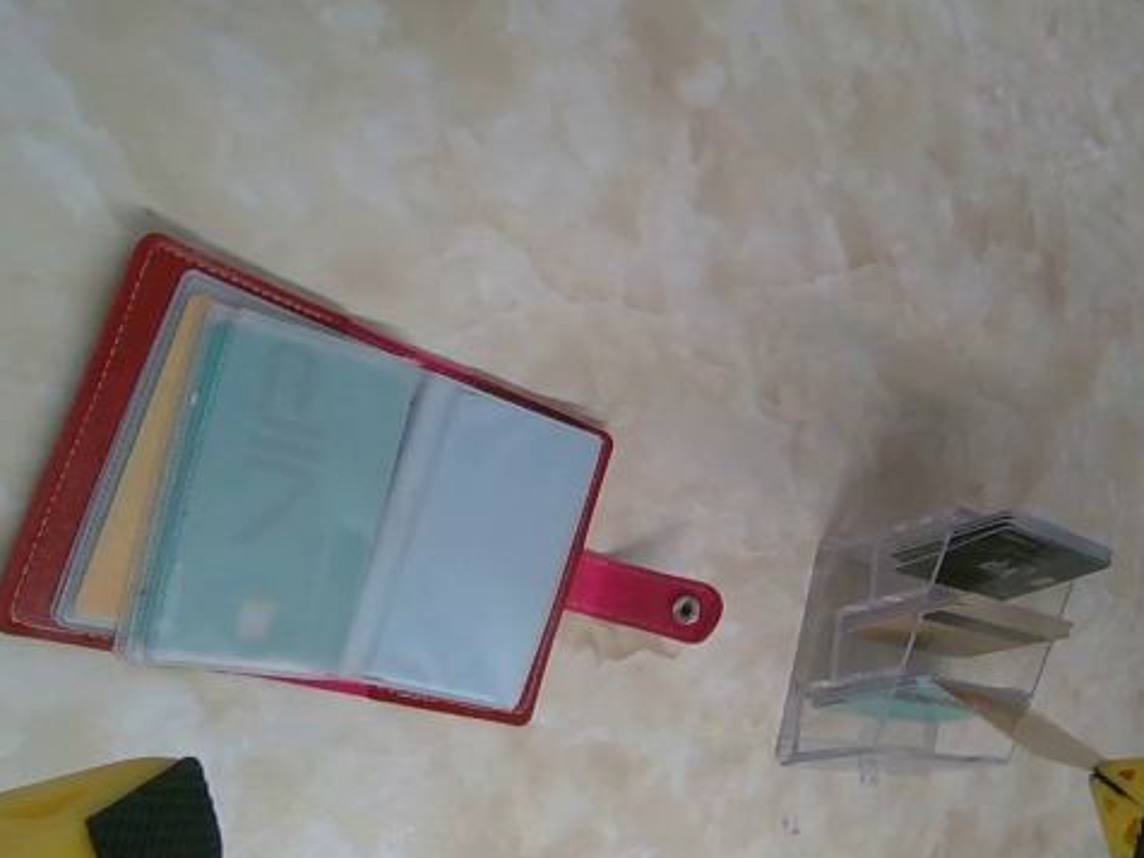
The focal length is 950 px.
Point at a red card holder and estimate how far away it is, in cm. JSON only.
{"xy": [75, 520], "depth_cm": 23.1}
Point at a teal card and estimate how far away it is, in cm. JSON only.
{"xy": [277, 481], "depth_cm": 25.6}
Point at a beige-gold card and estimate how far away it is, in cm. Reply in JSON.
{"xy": [159, 424], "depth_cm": 24.2}
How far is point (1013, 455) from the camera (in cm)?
50.2
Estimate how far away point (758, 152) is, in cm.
37.8
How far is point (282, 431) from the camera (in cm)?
25.7
